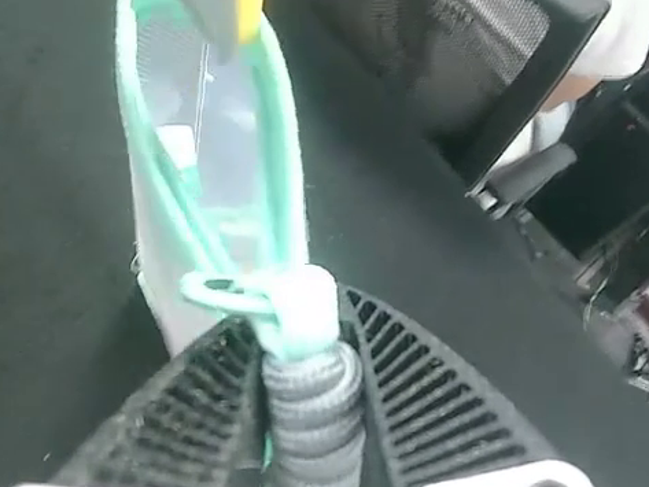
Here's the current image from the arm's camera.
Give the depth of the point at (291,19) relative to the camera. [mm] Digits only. 551
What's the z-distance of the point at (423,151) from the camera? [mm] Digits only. 521
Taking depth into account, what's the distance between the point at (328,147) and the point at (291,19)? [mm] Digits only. 151
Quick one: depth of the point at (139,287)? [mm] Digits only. 347
